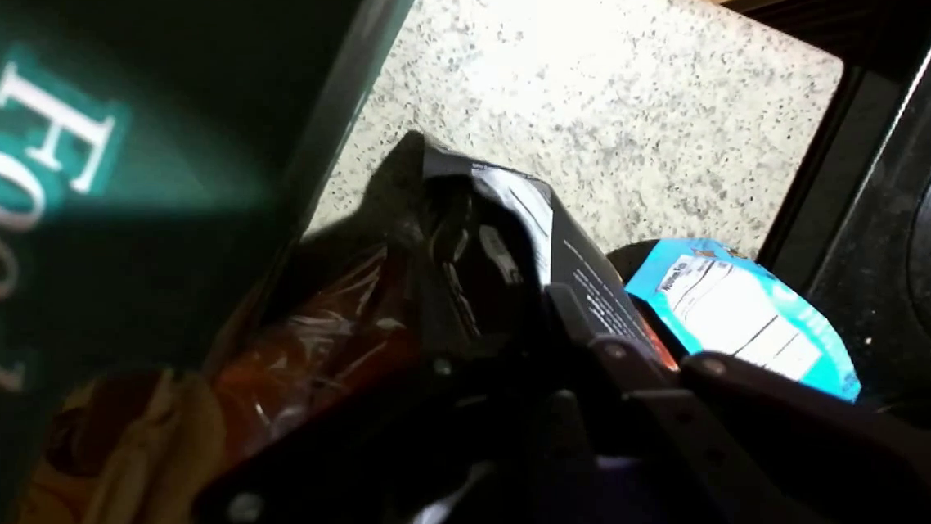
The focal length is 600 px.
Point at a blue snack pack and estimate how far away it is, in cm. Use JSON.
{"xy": [726, 308], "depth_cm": 34.1}
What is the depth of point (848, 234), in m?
0.381
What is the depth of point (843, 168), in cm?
38.7
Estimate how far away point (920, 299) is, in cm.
39.4
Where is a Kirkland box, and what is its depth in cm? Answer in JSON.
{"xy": [130, 95], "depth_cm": 9.4}
